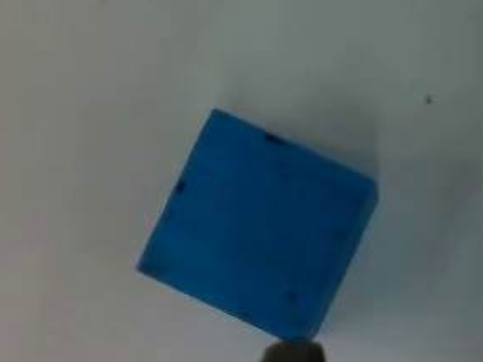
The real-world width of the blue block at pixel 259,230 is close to 2 in.
